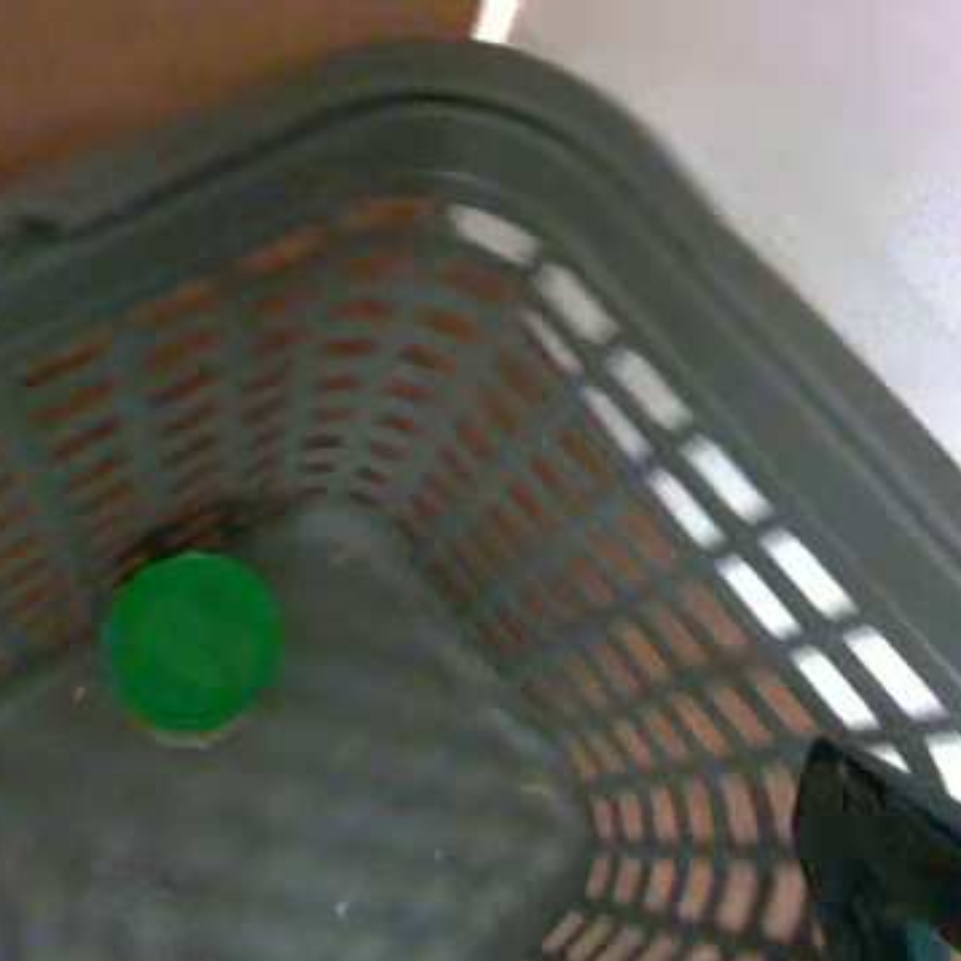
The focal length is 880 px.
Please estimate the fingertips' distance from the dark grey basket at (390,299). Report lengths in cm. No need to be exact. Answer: roughly 22 cm
